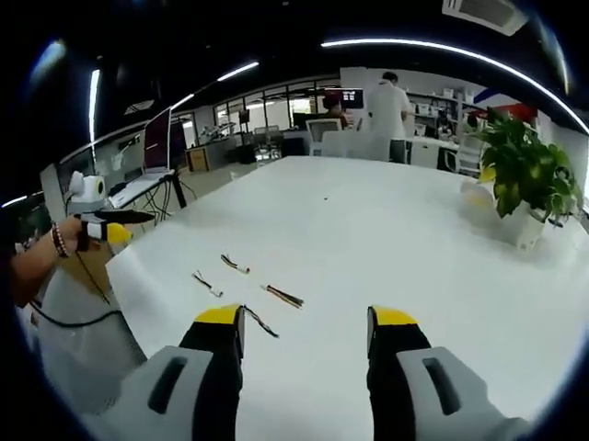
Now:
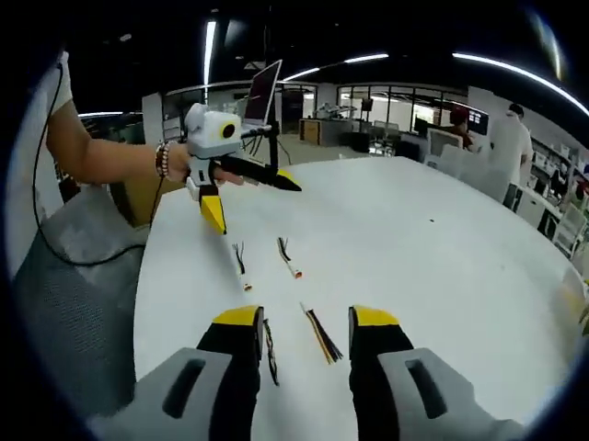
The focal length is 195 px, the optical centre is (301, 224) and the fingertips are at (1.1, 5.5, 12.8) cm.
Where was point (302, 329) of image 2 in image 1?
[270, 299]
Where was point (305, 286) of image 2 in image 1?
[257, 276]
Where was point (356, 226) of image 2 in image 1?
[271, 225]
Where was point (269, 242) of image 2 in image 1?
[215, 260]
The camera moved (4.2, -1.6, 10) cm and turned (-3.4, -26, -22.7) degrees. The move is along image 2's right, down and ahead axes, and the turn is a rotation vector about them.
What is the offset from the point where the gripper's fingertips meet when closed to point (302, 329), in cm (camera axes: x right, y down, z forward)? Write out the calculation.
In image 1: (270, 299)
Lens distortion: too large to triangulate
Depth by eye ≈ 19.0 cm
Right of the camera ≈ 0.1 cm
Down from the camera ≈ 11.5 cm
Offset = (right, down, depth) − fingertips = (0.1, 11.5, 19.0) − (1.1, 5.5, 12.8) = (-1.0, 6.0, 6.2) cm
Between the fingers? no
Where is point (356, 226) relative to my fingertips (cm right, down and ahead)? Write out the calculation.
In image 1: (271, 225)
Lens distortion: small
With the camera's turn undone = (271, 225) rotated by (3.4, 26, 22.7) degrees = (364, 219)
Parallax in x = 364 − 356 = 8 px, too small to triangulate
Depth by eye ≈ 36.3 cm
Right of the camera ≈ 10.6 cm
Down from the camera ≈ 0.5 cm
Offset = (right, down, depth) − fingertips = (10.6, 0.5, 36.3) − (1.1, 5.5, 12.8) = (9.5, -5.0, 23.5) cm
Between the fingers? no
